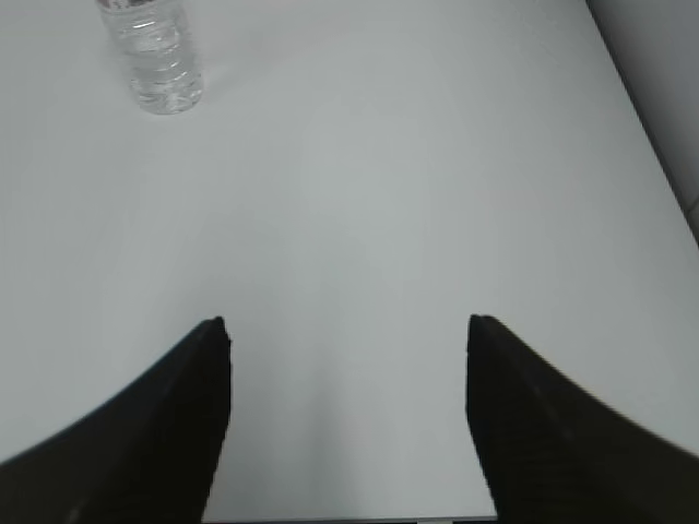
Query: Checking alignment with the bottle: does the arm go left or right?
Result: left
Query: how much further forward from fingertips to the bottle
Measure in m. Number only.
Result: 0.348
